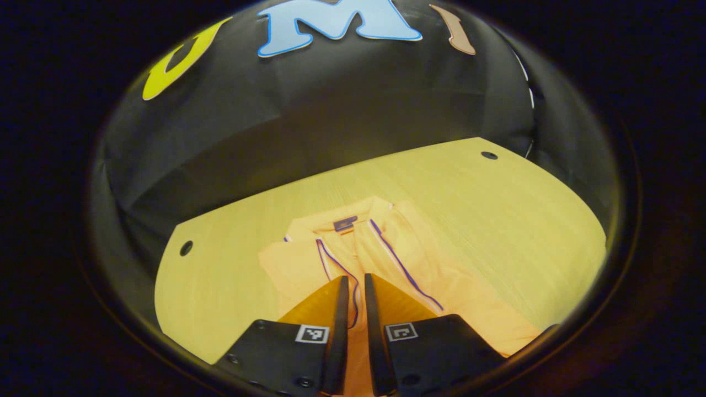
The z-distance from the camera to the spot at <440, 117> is 17.1 inches.
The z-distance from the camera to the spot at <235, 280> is 8.1 inches.
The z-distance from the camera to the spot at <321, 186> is 16.0 inches.
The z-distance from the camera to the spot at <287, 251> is 9.4 inches.
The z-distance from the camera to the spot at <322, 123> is 14.7 inches.
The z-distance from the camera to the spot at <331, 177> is 17.0 inches.
